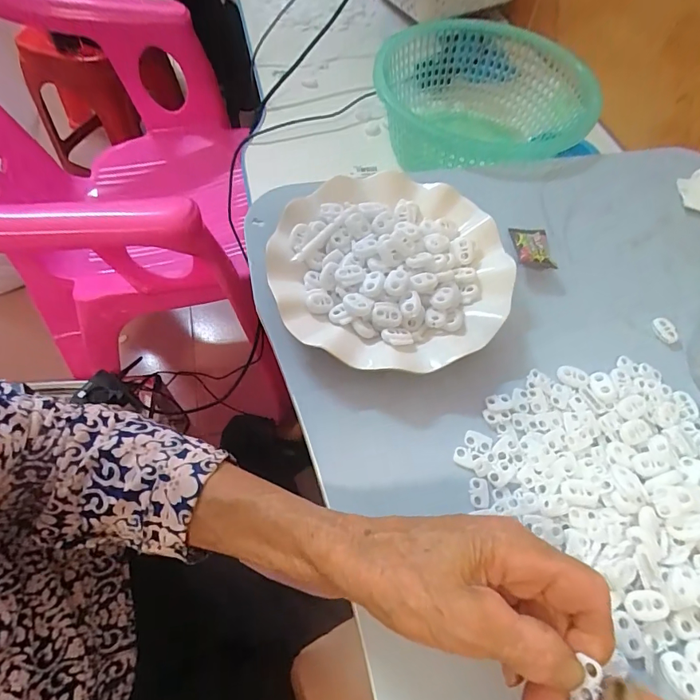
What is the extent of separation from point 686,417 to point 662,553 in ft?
0.330

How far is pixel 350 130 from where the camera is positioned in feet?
1.975

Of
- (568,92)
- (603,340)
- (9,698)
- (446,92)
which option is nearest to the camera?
(9,698)

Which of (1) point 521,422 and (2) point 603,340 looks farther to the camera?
(2) point 603,340

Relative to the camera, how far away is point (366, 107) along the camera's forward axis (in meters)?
0.591

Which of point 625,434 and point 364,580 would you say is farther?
point 625,434

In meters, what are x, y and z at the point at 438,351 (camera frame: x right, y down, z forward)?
(0.061, 0.001, 0.310)

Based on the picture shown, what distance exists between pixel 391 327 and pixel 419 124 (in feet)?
0.834

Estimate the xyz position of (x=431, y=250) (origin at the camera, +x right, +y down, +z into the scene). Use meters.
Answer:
(0.063, -0.076, 0.343)

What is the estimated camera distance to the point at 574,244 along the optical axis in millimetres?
396

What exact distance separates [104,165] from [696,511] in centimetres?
112.1

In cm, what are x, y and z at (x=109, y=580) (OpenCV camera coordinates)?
(-18.2, 17.4, 33.8)

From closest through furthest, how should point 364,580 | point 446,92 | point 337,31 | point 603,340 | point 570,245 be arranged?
point 364,580 < point 603,340 < point 570,245 < point 446,92 < point 337,31

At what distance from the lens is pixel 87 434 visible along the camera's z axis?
0.274 meters

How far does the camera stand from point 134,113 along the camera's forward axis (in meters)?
1.191

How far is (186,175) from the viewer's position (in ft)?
3.031

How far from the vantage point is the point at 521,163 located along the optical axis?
17.29 inches

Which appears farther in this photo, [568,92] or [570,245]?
[568,92]

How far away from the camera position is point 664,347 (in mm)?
348

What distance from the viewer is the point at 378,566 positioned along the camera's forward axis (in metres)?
0.200

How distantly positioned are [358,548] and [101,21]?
101.4cm

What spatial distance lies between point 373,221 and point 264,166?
330mm

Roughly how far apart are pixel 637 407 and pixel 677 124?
1.342ft
